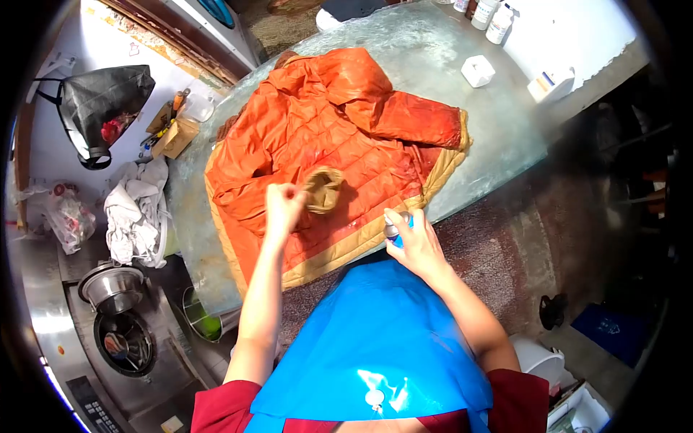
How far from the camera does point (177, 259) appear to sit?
1080 mm

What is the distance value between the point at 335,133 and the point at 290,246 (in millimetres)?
333

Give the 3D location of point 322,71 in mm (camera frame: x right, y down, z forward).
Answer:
(-57, -356, 500)

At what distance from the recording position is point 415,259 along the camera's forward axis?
371 millimetres

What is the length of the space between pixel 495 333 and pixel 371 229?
15.37 inches

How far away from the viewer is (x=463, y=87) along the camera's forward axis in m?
0.544

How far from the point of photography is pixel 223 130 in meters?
0.659

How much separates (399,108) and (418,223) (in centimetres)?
31.2

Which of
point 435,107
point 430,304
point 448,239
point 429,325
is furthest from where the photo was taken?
point 448,239

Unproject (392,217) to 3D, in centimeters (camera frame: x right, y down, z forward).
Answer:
(8.4, 1.8, 38.1)

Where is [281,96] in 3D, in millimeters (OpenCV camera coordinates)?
(-191, -334, 591)

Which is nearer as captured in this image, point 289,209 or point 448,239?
point 289,209

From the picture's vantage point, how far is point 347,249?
0.584 m

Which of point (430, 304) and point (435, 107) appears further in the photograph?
point (435, 107)

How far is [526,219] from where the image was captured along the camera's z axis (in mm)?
1156

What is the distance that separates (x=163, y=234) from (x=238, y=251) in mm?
487

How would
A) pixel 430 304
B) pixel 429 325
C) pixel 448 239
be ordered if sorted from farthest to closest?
pixel 448 239
pixel 430 304
pixel 429 325

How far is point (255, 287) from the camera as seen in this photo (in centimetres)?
34.4

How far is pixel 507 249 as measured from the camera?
3.901 feet

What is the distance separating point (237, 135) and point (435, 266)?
0.583m

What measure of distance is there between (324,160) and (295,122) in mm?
154

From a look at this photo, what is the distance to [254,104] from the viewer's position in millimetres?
559
